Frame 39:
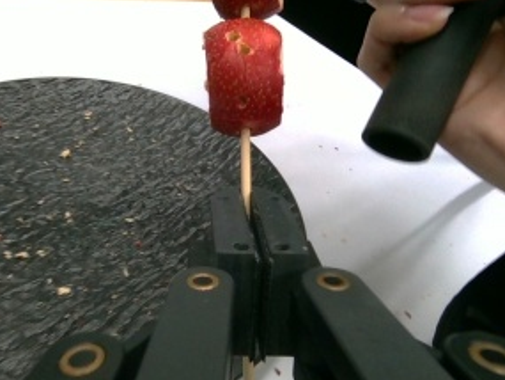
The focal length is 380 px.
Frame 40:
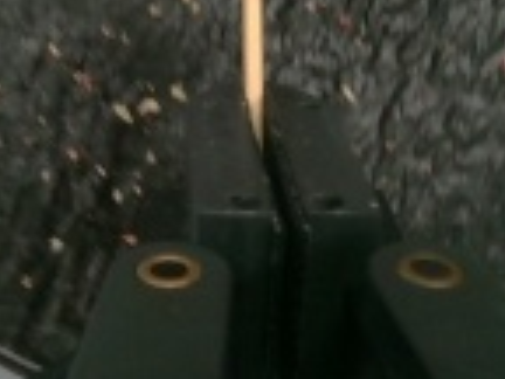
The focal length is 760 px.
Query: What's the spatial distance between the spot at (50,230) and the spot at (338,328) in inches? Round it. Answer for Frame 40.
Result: 3 inches
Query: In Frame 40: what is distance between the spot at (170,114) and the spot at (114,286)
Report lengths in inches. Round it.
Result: 4 inches
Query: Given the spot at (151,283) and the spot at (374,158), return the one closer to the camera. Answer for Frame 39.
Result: the spot at (151,283)
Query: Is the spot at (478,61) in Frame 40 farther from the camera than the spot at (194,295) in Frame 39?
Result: yes
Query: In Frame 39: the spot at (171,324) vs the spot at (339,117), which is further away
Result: the spot at (339,117)
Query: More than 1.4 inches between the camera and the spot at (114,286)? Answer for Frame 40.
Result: yes
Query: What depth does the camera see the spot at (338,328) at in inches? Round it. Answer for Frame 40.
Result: 3 inches
